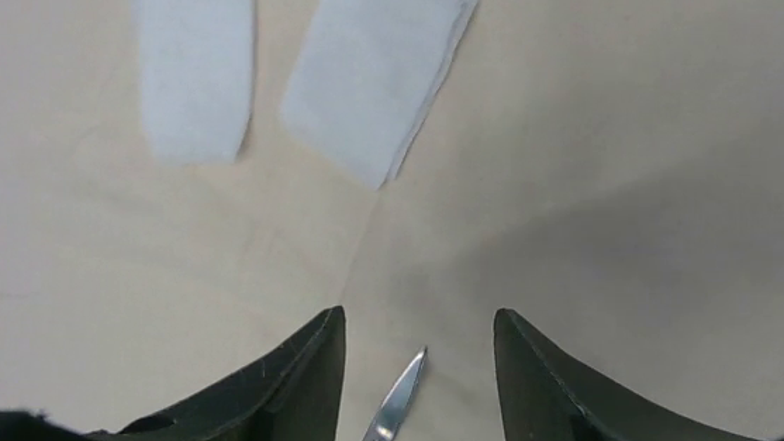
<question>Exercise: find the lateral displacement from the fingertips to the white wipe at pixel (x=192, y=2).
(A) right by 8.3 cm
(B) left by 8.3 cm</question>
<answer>(B)</answer>
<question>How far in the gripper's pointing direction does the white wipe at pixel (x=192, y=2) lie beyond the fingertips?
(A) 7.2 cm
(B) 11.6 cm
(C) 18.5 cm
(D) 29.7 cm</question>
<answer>(B)</answer>
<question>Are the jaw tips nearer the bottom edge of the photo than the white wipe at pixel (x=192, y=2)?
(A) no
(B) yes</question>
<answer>(B)</answer>
